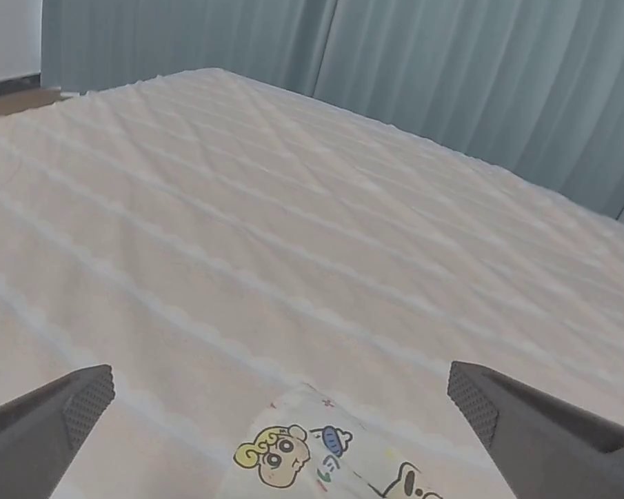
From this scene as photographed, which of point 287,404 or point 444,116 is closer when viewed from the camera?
point 287,404

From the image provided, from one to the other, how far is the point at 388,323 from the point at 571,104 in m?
1.189

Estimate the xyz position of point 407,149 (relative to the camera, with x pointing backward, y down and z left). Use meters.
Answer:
(-0.813, -0.230, -0.229)

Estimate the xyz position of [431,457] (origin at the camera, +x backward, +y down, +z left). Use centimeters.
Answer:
(-24.2, 15.3, -8.8)

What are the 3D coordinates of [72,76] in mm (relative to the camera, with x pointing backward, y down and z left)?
(-1442, -858, 1221)

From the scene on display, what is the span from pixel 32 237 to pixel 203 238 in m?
0.172

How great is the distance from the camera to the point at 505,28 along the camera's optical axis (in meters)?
0.952

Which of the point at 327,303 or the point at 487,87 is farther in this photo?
the point at 487,87

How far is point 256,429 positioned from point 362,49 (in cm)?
120.9

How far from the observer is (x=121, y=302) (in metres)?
0.268

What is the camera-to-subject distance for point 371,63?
112.6cm

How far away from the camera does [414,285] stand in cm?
39.9

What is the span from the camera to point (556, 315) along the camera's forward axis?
16.83 inches

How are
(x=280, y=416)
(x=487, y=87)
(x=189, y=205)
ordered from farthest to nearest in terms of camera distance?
1. (x=487, y=87)
2. (x=189, y=205)
3. (x=280, y=416)

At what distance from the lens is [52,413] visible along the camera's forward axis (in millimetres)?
65

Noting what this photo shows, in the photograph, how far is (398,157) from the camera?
74.4 cm

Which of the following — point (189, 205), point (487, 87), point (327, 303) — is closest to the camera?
point (327, 303)

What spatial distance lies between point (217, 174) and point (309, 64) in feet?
2.962

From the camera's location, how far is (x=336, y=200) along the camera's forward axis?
1.673 feet

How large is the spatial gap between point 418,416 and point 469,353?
0.102 meters

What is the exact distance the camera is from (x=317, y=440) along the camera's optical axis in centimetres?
23.2

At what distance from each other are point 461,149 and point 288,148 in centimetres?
83.9
